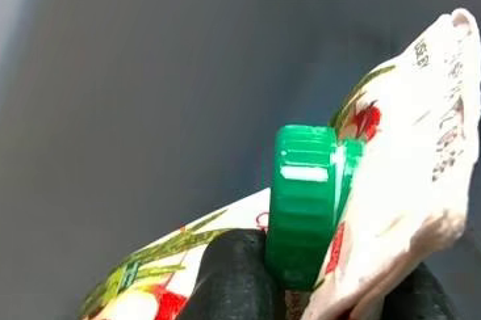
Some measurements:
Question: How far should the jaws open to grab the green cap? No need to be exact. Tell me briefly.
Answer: Somewhere near 1 centimeter.

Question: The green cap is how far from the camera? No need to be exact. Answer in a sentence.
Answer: It's 8 centimeters away.

